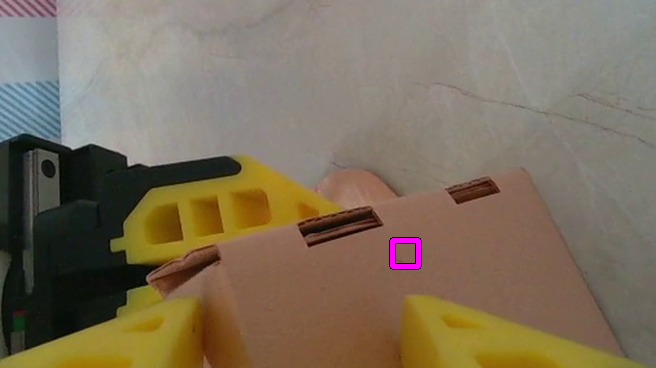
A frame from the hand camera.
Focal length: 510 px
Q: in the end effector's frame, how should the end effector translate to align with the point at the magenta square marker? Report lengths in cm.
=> Go 2.1 cm right and 0.3 cm up.
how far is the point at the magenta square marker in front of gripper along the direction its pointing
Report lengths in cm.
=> About 1.5 cm.
